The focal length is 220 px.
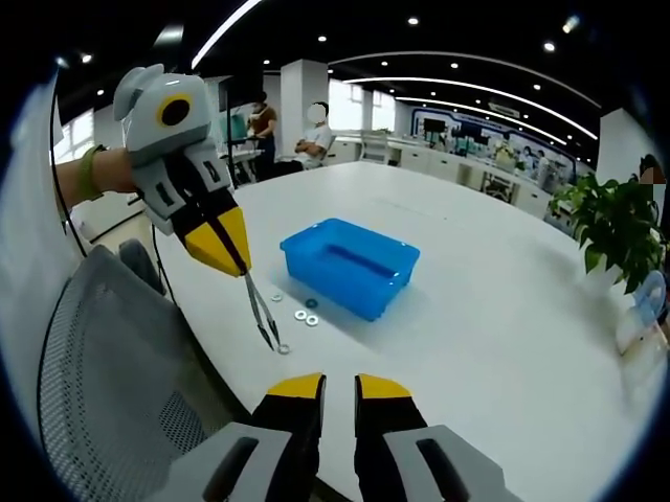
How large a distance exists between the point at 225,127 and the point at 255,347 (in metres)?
2.063

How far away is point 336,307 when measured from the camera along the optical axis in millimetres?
282

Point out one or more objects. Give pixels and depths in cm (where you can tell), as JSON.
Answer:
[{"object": "table", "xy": [492, 315], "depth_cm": 26.6}, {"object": "tweezers", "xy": [259, 306]}, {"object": "container", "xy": [351, 267], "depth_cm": 34.6}, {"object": "washer", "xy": [284, 348], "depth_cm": 22.9}]

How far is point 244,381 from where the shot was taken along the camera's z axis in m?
0.191

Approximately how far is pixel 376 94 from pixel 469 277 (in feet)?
22.400

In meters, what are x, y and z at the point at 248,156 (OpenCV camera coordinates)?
(-0.914, -1.136, 1.924)

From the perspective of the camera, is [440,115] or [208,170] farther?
[440,115]

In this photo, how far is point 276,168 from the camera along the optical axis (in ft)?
7.065

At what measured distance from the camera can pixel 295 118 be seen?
3.214 meters

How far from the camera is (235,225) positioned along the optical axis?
14.8 cm

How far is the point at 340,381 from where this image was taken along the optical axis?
200mm

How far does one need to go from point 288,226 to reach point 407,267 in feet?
0.965

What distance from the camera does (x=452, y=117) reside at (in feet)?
15.758

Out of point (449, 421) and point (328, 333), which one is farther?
point (328, 333)

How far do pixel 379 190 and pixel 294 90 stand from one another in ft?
12.221

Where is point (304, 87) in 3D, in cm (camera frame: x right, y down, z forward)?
(-58.2, -309.7, 283.1)

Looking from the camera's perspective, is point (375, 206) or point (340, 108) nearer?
point (375, 206)

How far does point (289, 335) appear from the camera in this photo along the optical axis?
245 mm
